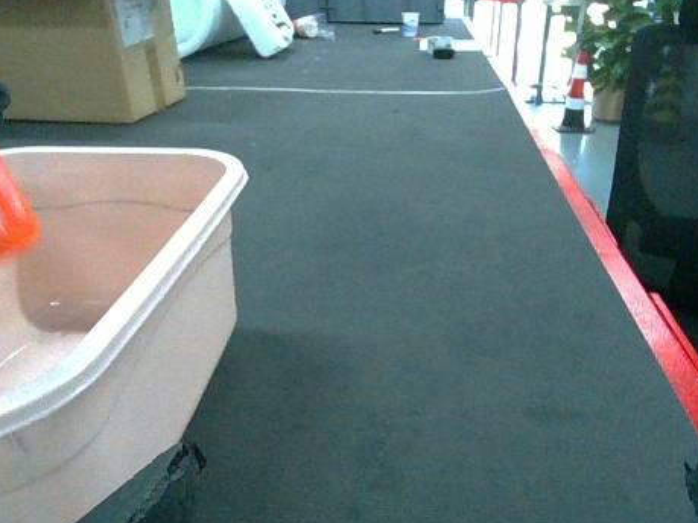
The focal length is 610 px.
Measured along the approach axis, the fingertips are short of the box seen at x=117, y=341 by 146 millimeters.
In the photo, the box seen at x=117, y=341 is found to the left of the gripper.
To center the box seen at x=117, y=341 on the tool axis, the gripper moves 126 millimeters to the left and 68 millimeters down.
